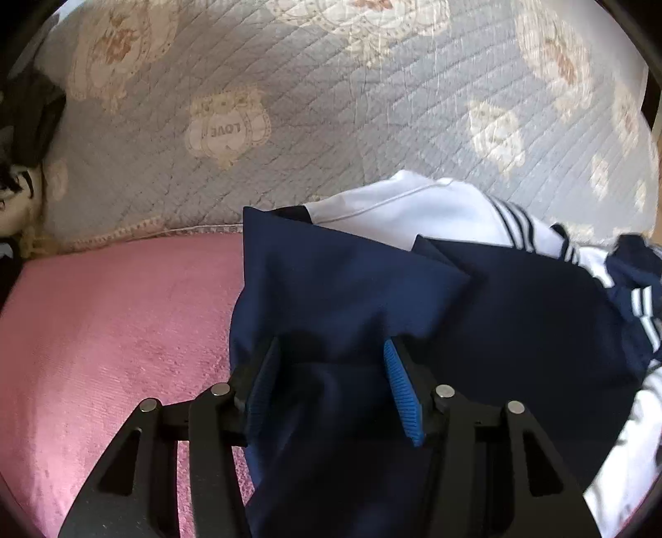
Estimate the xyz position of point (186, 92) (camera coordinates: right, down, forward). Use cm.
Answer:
(-14.8, -19.0, 18.0)

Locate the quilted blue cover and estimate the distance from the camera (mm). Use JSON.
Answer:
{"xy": [331, 104], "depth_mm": 202}

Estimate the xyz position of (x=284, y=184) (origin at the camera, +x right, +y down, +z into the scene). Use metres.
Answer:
(-0.041, -0.083, 0.216)

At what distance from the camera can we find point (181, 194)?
8.27 inches

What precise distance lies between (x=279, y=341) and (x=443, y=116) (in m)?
0.256

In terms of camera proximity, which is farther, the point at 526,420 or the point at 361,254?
the point at 361,254

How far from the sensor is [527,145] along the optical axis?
8.14 inches

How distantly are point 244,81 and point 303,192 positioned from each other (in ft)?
0.444

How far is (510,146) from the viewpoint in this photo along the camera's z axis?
0.685ft

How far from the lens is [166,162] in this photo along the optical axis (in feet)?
0.661

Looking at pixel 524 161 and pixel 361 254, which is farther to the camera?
pixel 524 161

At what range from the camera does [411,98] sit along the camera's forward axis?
7.83 inches

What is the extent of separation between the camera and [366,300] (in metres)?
0.112

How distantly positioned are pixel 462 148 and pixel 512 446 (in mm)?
259

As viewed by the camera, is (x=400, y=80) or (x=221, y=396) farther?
(x=400, y=80)

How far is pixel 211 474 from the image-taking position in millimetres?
38

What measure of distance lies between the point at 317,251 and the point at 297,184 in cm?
12.4

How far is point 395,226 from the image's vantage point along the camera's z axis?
149mm
